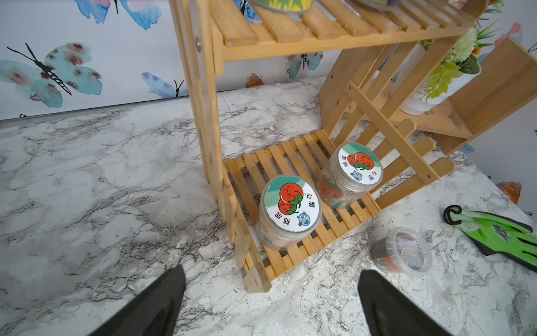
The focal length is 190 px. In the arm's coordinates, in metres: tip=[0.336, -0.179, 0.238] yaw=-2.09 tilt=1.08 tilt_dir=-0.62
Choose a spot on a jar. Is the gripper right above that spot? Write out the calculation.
Jar: at (289, 204)
Spot straight below the gripper: (243, 297)
Offset right in the picture: about 0.046 m
Offset up in the picture: about 0.092 m
Picture right, in the arm's axes = (cos(yaw), sin(yaw)) = (cos(-2.09), sin(-2.09)) = (-0.496, -0.868)
Picture up, in the arm's axes = (-sin(yaw), cos(yaw)) = (0.868, -0.496)
Move = offset right * picture right + offset up * picture up = 0.046 * (-0.496, -0.868) + 0.092 * (0.868, -0.496) = (0.057, -0.086) m
Target = tip + move = (0.336, -0.179) + (0.057, -0.086) = (0.393, -0.265) m
Distance to move = sqrt(0.057^2 + (-0.086)^2) = 0.103 m
Lined up (within 0.02 m)? 0.103 >= 0.02, so no
